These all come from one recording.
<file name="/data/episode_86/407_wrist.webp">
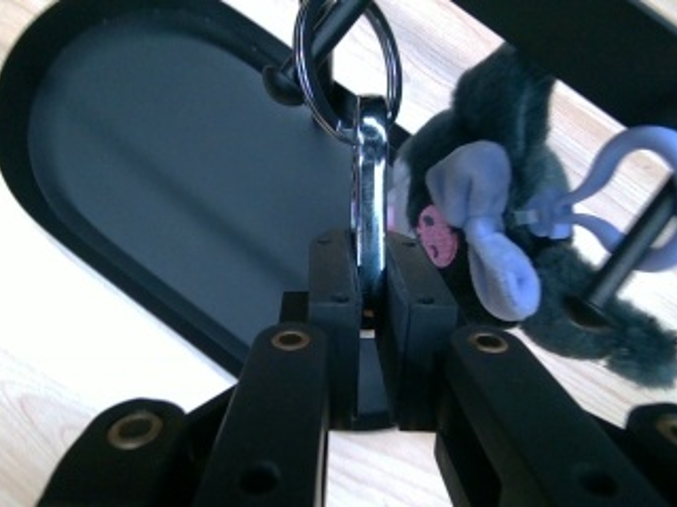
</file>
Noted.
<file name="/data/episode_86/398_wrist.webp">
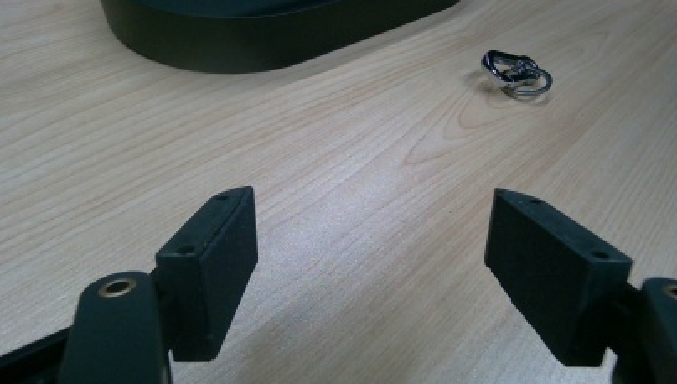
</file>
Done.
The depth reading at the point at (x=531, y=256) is 0.08 m.
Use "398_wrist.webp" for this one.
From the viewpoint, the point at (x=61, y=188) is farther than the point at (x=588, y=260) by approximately 0.08 m.
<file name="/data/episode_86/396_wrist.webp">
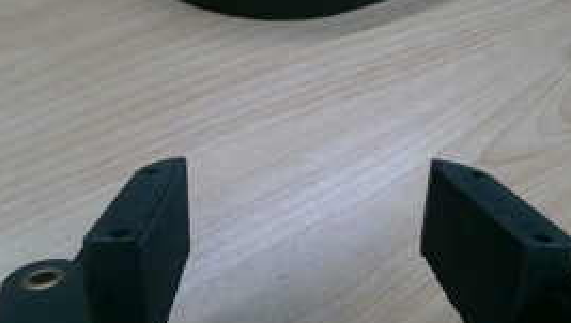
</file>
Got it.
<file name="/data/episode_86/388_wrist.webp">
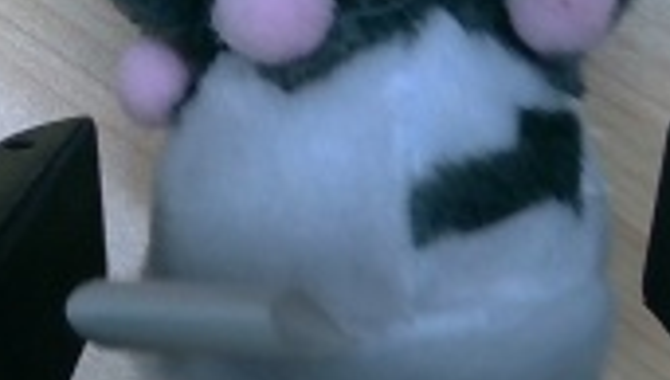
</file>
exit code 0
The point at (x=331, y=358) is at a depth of 0.07 m.
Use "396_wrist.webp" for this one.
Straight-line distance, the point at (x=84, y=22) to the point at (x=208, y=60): 0.06 m.
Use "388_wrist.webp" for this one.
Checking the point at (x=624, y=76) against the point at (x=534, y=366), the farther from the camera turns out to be the point at (x=624, y=76).
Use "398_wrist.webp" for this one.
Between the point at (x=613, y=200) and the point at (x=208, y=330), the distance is 0.19 m.
